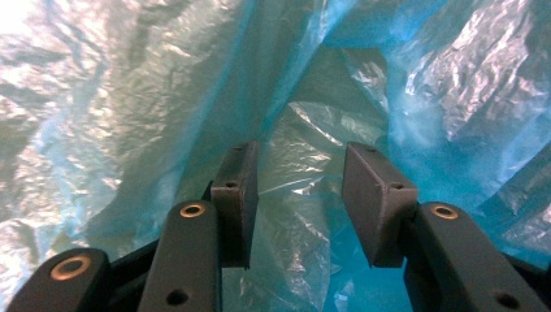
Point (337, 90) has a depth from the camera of 14cm.
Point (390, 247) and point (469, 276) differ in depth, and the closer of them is point (469, 276).
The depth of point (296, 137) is 15cm.
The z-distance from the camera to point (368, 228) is 8cm.
